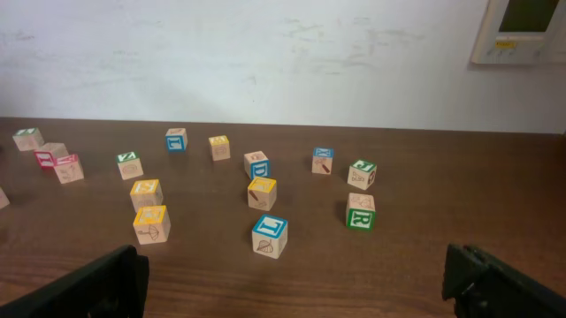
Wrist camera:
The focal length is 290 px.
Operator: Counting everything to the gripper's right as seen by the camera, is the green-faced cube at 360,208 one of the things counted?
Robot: yes
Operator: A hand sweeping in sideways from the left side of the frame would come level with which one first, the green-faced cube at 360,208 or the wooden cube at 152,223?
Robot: the wooden cube
